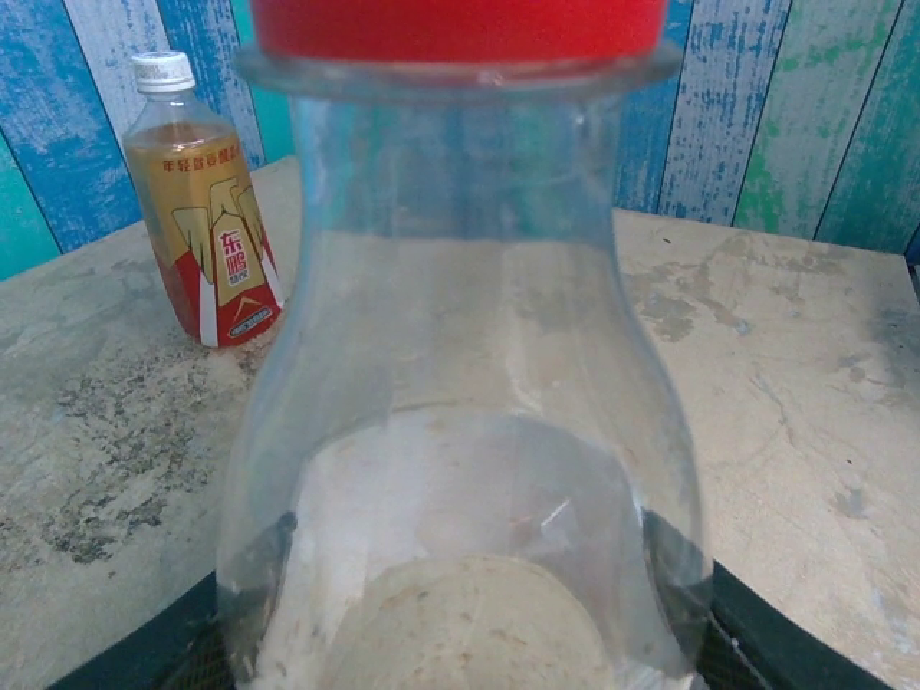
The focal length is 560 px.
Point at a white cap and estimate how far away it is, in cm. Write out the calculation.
Location: (161, 69)
Opposite edges: (135, 73), (189, 70)
Apparent span = √((189 − 135)² + (73 − 70)²) = 54 px
Actual span ≈ 2.8 cm
Depth = focal length × actual span ÷ apparent span = 560 × 2.8 ÷ 54 = 29.0 cm
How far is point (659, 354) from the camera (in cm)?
38.4
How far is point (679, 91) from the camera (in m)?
0.56
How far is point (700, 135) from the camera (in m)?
0.57
